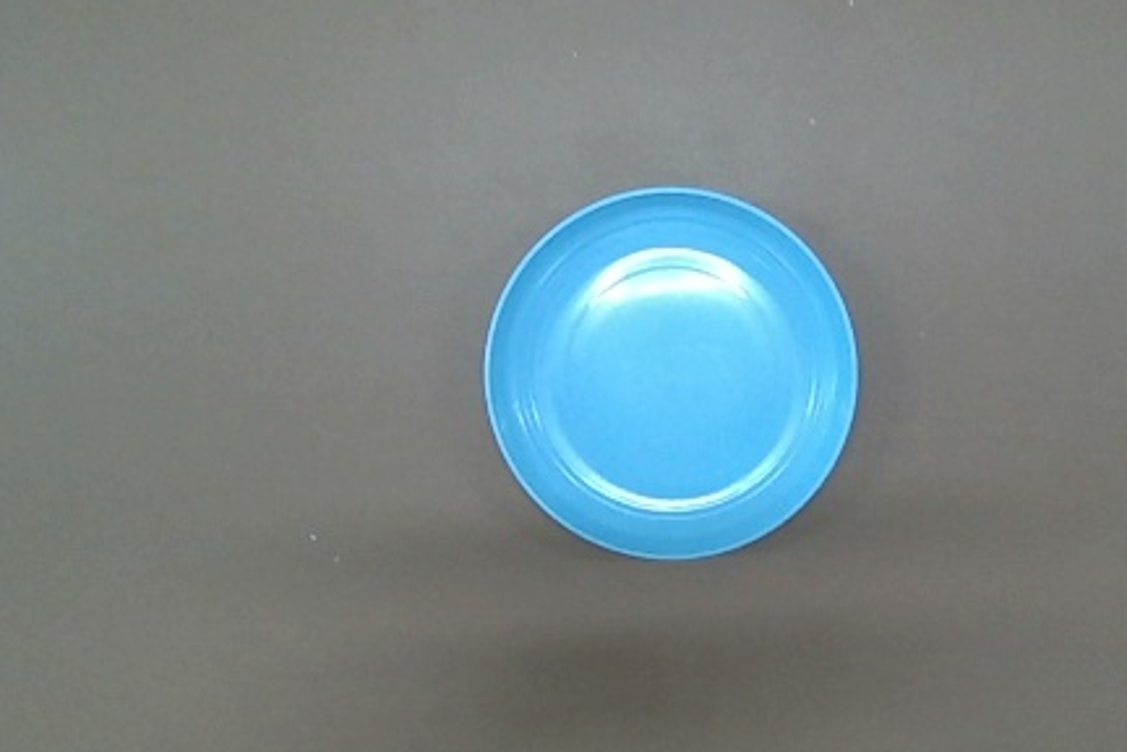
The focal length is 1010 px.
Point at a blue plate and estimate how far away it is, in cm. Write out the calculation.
Location: (671, 369)
Edges: (486, 373), (856, 373)
Apparent size = 856 - 486 = 370 px
Real size ≈ 19.7 cm
Depth = focal length · real size / apparent size = 1010 · 19.7 / 370 = 53.8 cm
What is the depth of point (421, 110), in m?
0.544
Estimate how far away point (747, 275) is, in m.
0.545
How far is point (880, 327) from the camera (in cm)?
55.8
